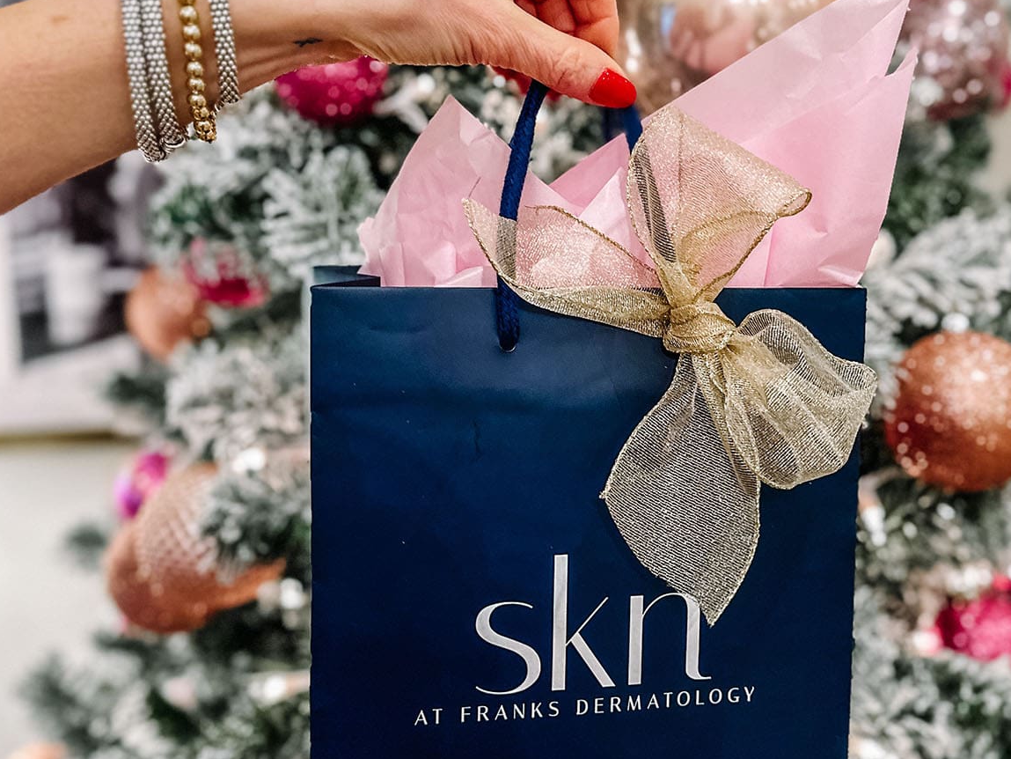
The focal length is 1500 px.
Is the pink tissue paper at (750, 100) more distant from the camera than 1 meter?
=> No.
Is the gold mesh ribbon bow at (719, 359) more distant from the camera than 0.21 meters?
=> Yes.
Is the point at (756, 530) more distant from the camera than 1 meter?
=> No.
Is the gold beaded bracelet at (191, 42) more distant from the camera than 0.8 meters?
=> No.
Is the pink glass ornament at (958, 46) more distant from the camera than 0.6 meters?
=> Yes.
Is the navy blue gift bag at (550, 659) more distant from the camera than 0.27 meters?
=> Yes.
